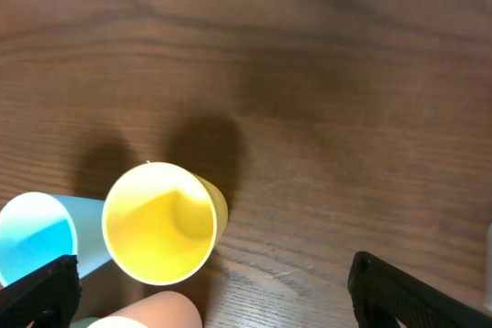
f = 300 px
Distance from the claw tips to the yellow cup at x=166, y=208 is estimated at 0.172 meters.
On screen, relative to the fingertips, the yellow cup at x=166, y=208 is higher.
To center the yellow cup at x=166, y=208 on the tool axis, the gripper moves 0.037 meters left and 0.078 meters down.
